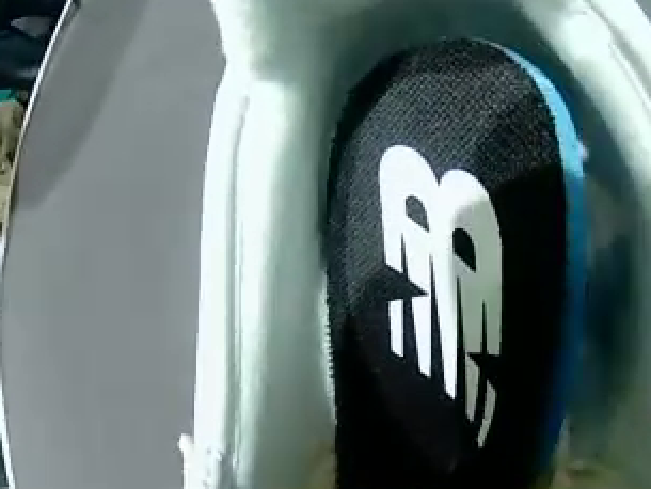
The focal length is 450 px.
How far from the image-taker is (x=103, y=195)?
237 mm

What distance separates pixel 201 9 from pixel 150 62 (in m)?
0.04

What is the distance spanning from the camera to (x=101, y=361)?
0.21 metres

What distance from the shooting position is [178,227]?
0.652 feet

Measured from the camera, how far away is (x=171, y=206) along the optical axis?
0.20 m

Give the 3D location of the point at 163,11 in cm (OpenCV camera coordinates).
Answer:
(-12.1, -16.2, 27.1)

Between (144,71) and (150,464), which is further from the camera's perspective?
(144,71)

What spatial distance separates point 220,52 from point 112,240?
4.30 inches

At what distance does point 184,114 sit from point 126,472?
17.4 centimetres

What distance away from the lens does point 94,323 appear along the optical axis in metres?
0.21

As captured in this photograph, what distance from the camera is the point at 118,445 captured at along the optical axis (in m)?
0.19

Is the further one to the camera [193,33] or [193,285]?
[193,33]

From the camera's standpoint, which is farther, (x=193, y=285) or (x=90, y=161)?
(x=90, y=161)

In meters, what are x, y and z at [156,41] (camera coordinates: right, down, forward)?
(-0.115, -0.132, 0.260)

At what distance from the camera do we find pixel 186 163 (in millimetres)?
208

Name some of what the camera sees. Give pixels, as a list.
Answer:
- white padded collar [270,263]
- black insole [440,287]

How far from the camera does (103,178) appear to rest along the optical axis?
0.794 ft

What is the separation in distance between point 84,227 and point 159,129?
0.07m
